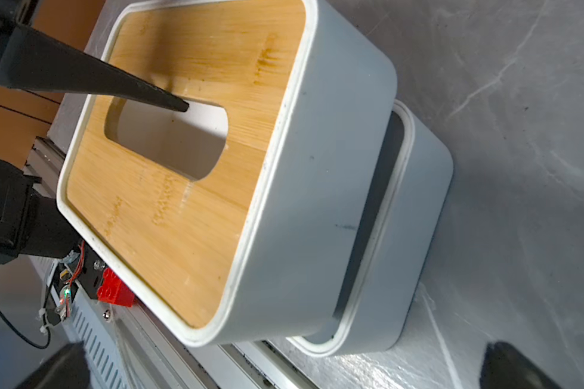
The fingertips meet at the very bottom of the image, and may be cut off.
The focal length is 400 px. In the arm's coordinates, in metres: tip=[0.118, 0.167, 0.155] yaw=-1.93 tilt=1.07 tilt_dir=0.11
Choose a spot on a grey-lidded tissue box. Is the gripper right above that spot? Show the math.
Grey-lidded tissue box: pixel (400, 233)
Where the gripper would land: (479, 351)
Gap right in the image: about -0.015 m
Gap up in the image: about 0.050 m
Image right, in the arm's axes = (cos(yaw), sin(yaw)) = (cos(-1.93), sin(-1.93)) = (-0.352, -0.936)
Image up, in the arm's axes = (-sin(yaw), cos(yaw)) = (0.936, -0.352)
Move = gap right * image right + gap up * image up = -0.015 * (-0.352, -0.936) + 0.050 * (0.936, -0.352) = (0.052, -0.004) m
New position = tip + move = (0.118, 0.167) + (0.052, -0.004) = (0.170, 0.163) m
Distance to move = sqrt(0.052^2 + (-0.004)^2) = 0.052 m
Lined up (within 0.02 m)? 0.052 >= 0.02, so no
